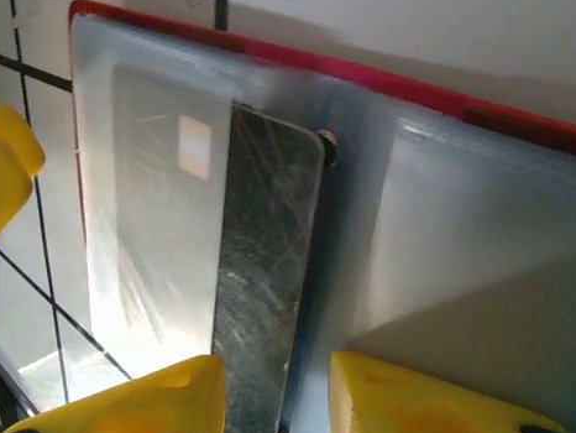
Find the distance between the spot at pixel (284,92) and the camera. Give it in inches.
3.2 inches
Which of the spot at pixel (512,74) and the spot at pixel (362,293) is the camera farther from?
the spot at pixel (362,293)
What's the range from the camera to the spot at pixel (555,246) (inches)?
2.5 inches
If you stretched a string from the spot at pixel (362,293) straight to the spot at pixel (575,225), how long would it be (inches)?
1.4 inches
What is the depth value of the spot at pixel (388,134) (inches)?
2.9 inches
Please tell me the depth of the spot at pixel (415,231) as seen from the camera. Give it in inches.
3.0 inches
